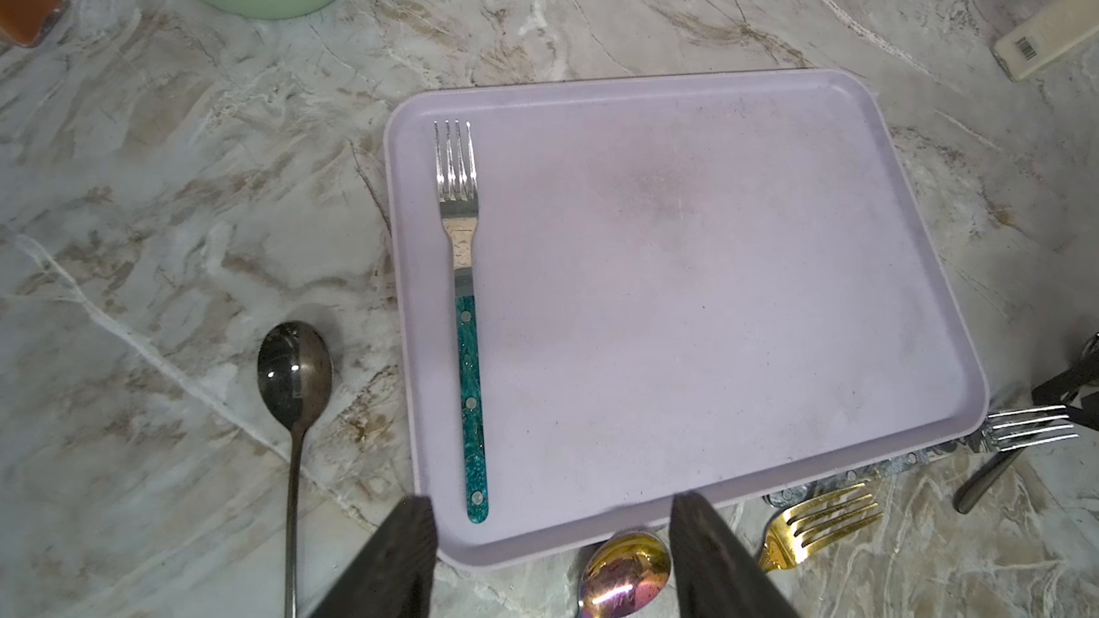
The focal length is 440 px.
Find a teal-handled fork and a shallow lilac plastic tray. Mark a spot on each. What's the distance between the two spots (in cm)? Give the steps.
Teal-handled fork: pixel (456, 161), depth ≈ 28.9 cm
Shallow lilac plastic tray: pixel (721, 333), depth ≈ 29.1 cm
Offset across the image ≈ 20.2 cm
Depth offset = 29.1 − 28.9 = 0.2 cm
Straight-line distance = √(offset across the image² + depth offset²) = √(20.2² + 0.2²) = 20.2 cm
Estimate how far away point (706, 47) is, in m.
0.357
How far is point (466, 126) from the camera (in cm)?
29.8
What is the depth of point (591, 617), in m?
0.231
